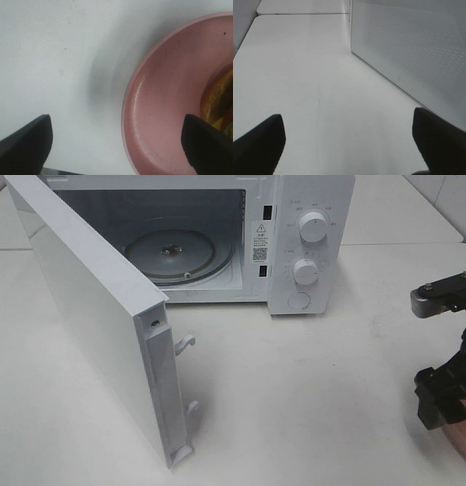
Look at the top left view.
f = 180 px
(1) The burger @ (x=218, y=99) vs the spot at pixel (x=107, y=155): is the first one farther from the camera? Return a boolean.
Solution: False
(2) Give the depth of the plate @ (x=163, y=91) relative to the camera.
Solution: 7.9 in.
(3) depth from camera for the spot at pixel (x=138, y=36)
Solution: 7.4 in.
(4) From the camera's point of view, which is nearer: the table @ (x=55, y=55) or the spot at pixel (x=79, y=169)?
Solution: The table @ (x=55, y=55).
